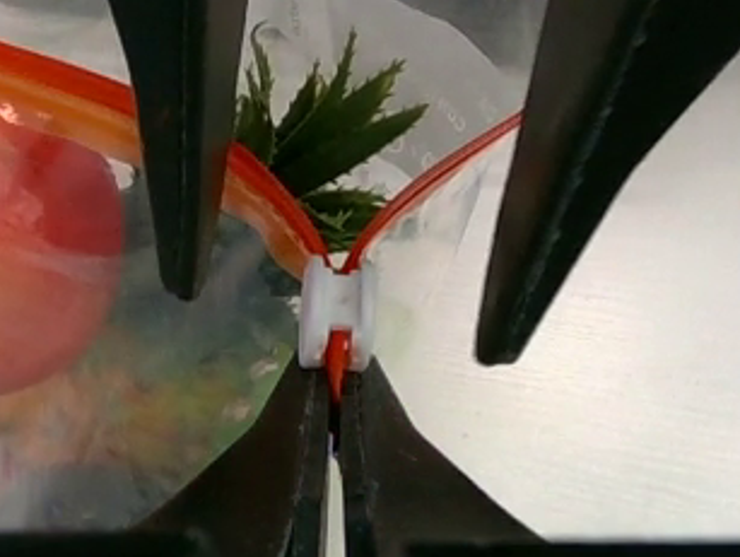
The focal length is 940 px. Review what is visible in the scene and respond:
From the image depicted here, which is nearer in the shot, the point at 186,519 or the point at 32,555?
the point at 32,555

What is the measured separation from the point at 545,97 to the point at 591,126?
18mm

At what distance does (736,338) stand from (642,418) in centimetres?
5.7

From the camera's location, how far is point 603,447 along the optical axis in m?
0.370

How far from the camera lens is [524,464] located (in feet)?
1.202

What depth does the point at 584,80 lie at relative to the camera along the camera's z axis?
11.0 centimetres

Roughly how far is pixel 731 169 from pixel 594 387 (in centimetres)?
13.6

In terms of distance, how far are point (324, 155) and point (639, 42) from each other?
0.175 metres

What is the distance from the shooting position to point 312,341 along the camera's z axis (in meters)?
0.133

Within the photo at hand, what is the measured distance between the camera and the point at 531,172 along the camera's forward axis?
0.420 feet

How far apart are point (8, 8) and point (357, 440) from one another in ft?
1.506

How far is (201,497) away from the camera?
89 mm

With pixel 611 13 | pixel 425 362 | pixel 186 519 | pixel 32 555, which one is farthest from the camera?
pixel 425 362

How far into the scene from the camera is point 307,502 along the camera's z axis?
89 millimetres

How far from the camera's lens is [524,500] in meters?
0.359

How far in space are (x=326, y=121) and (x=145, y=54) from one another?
161 mm

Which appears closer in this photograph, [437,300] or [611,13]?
[611,13]

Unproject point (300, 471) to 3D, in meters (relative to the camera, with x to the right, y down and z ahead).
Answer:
(-0.007, 0.020, 0.097)

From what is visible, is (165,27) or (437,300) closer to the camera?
(165,27)

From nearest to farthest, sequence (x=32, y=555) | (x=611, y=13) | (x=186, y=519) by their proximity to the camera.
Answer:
(x=32, y=555) < (x=186, y=519) < (x=611, y=13)

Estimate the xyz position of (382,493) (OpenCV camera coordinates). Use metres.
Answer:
(0.001, 0.021, 0.091)

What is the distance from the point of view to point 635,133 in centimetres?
11.0

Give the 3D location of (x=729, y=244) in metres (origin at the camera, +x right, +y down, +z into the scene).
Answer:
(0.160, -0.015, 0.420)
